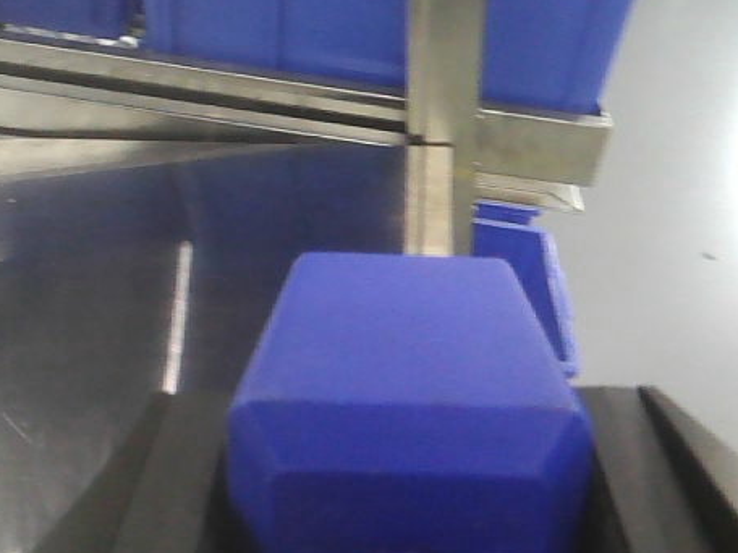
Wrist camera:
distance camera to point (528, 325) - 0.12 m
distance camera to point (635, 524) - 0.09 m
distance camera to point (575, 76) - 0.75 m
distance camera to point (481, 285) - 0.13 m
distance camera to point (444, 198) - 0.64 m
distance camera to point (696, 524) - 0.09 m
